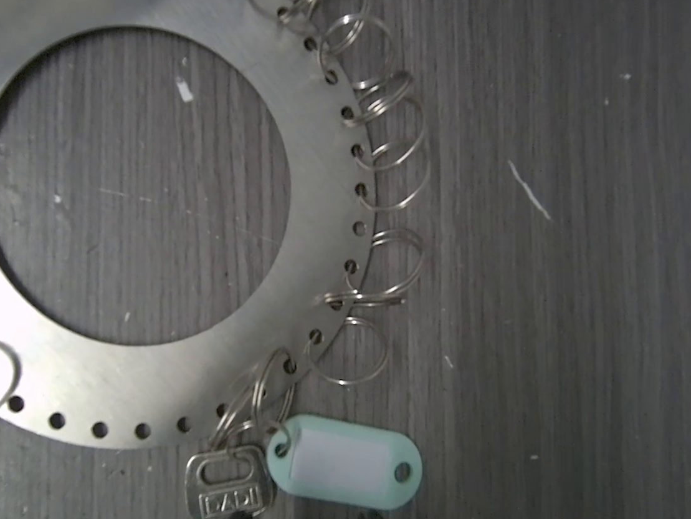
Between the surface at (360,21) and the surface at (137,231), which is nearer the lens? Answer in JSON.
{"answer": "surface at (137,231)"}
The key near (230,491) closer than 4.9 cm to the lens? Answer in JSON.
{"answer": false}
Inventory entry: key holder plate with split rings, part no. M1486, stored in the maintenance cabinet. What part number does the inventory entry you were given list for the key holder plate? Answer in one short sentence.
The listed part number is M1486.
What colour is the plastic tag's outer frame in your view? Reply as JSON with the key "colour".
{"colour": "light green"}
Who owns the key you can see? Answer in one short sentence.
I can't tell from the photo who owns the key.
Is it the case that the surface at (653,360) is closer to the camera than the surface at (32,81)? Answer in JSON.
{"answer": false}
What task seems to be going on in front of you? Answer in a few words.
Organising keys on a ring holder
